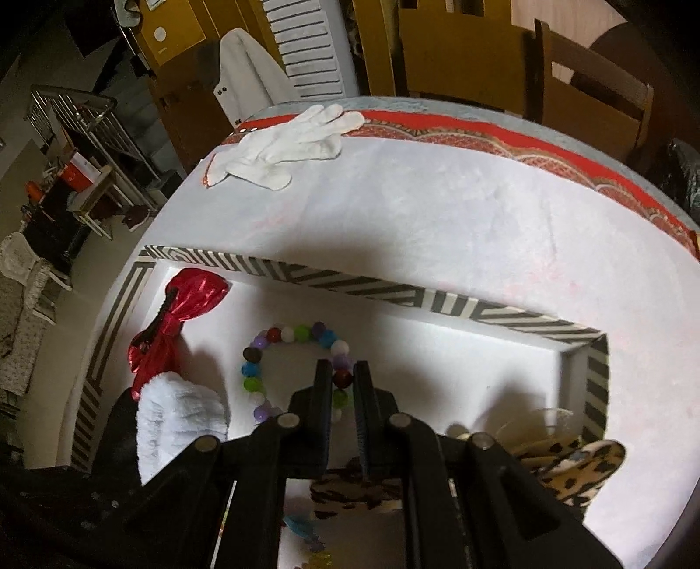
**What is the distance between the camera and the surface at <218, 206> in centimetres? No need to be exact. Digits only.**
24

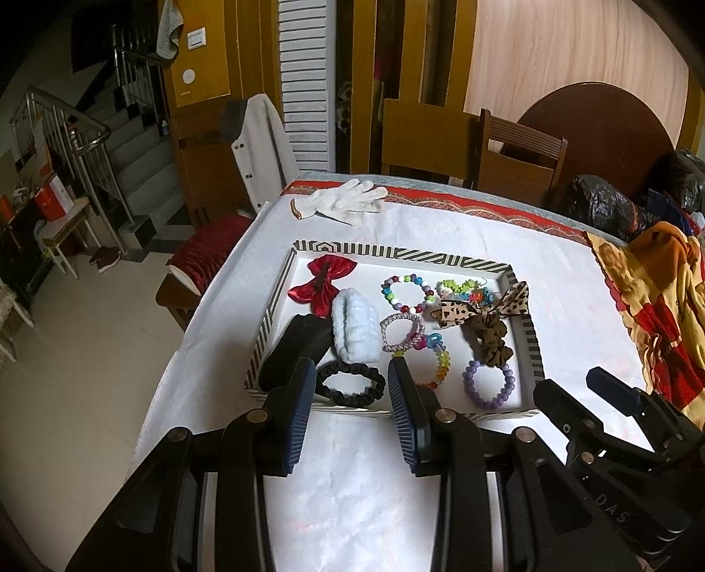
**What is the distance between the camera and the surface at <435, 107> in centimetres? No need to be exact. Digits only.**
76

